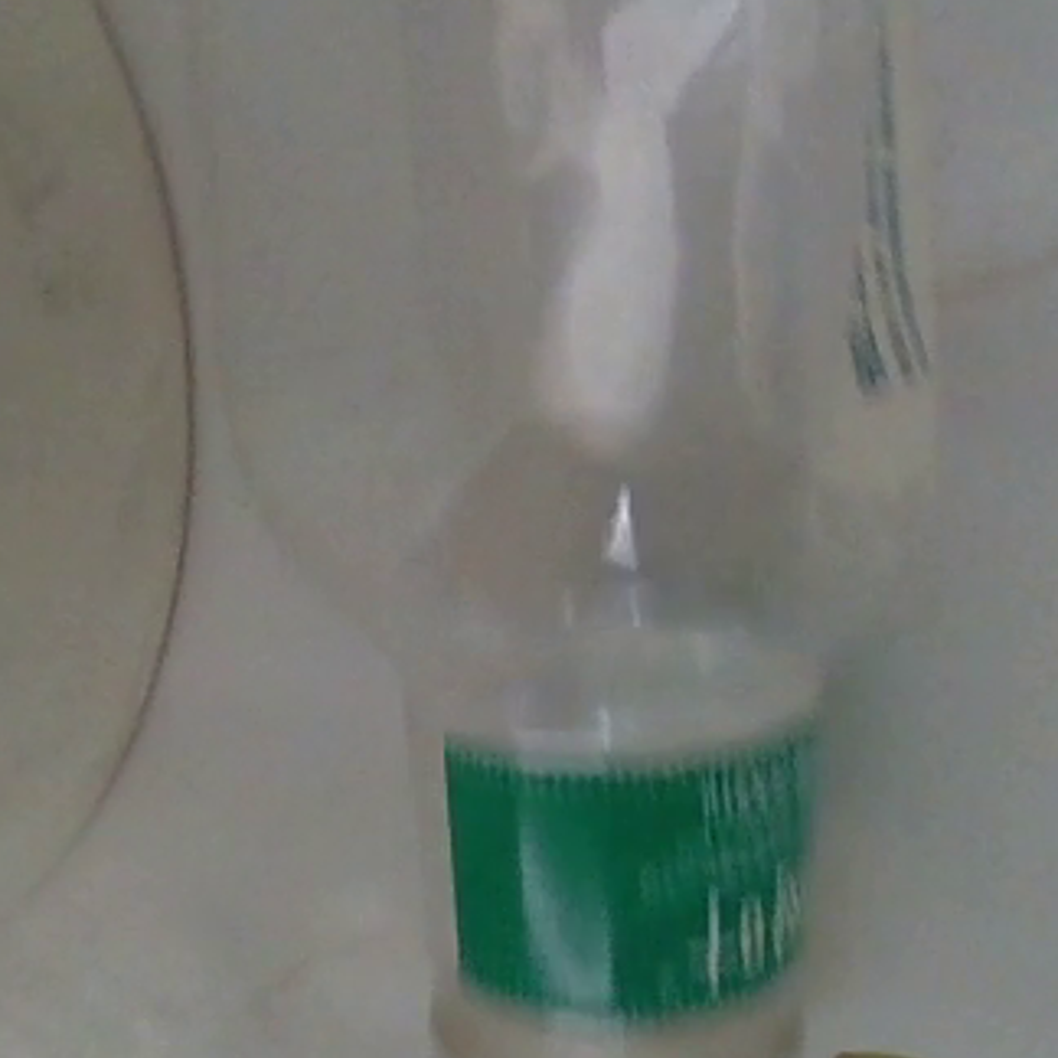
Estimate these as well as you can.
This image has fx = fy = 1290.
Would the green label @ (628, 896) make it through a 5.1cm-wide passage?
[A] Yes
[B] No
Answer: [A] Yes
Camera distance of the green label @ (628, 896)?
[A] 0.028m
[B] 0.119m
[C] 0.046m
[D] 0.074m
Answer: [B] 0.119m
